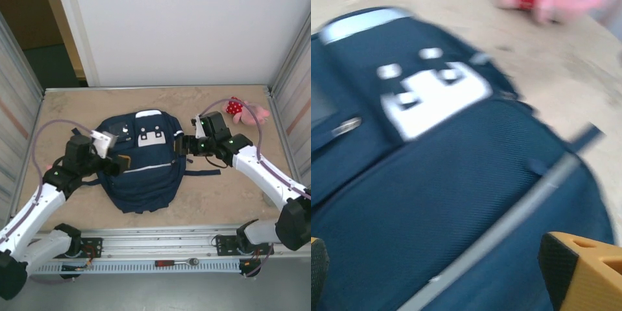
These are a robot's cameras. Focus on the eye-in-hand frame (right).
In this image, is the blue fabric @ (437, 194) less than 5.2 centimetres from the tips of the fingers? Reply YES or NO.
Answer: NO
